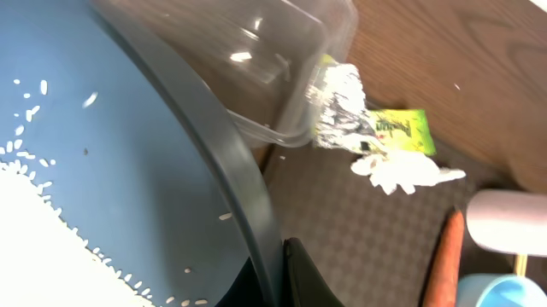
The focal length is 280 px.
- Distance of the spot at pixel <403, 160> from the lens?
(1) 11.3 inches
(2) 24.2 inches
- (1) 11.3 inches
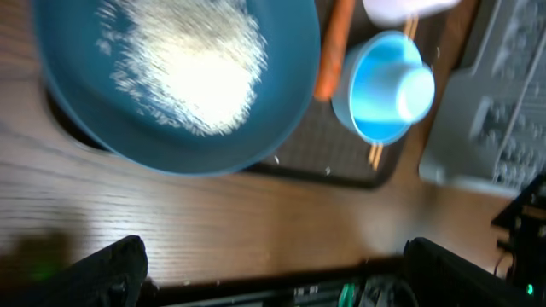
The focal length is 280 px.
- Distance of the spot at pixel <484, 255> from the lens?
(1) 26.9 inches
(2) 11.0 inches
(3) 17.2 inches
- (1) 26.9 inches
